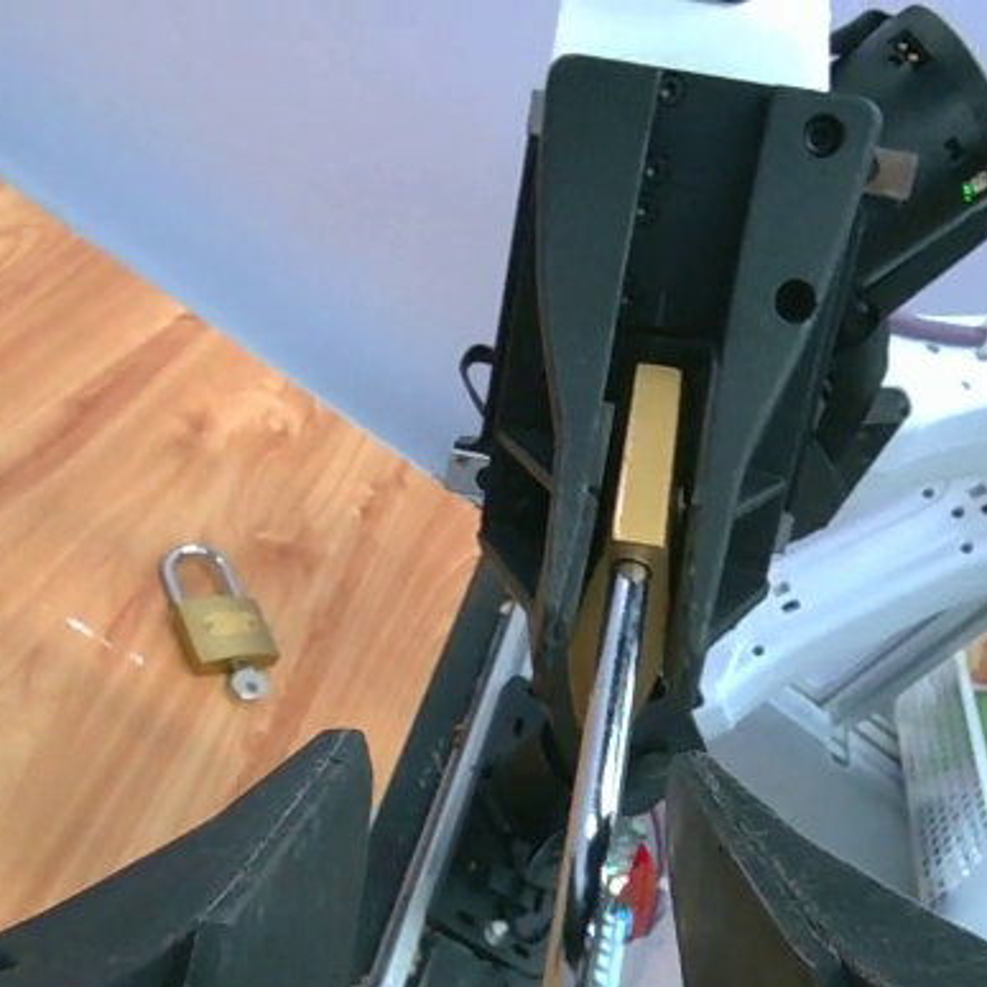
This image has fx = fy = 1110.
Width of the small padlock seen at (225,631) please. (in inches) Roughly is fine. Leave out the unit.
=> 2
